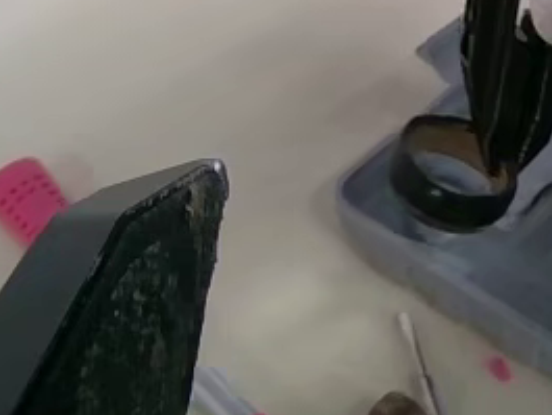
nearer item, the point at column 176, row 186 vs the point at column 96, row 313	the point at column 96, row 313
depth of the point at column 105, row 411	7 cm
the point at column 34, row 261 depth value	7 cm
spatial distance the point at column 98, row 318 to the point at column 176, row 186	2 cm
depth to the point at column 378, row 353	27 cm
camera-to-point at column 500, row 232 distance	28 cm
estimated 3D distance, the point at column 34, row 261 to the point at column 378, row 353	21 cm
